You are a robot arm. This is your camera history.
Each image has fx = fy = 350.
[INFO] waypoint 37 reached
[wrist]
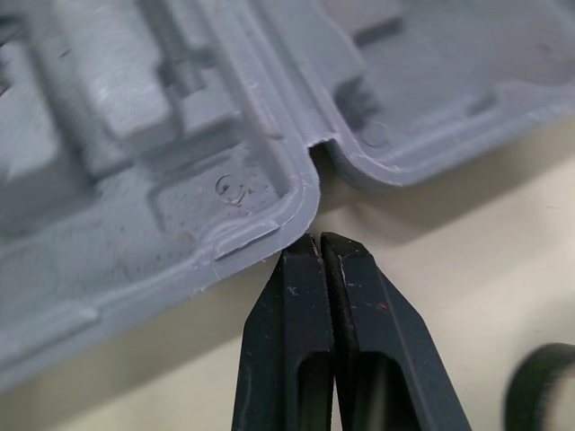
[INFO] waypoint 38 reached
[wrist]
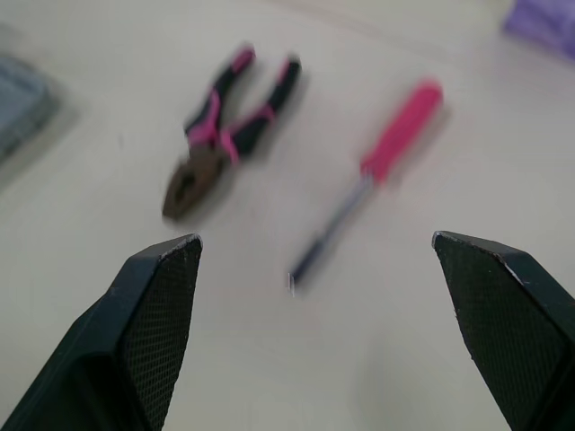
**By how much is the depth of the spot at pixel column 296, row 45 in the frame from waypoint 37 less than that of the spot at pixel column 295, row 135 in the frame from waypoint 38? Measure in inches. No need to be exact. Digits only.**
6

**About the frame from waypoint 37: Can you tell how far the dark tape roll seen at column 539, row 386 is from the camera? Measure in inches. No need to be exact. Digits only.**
4

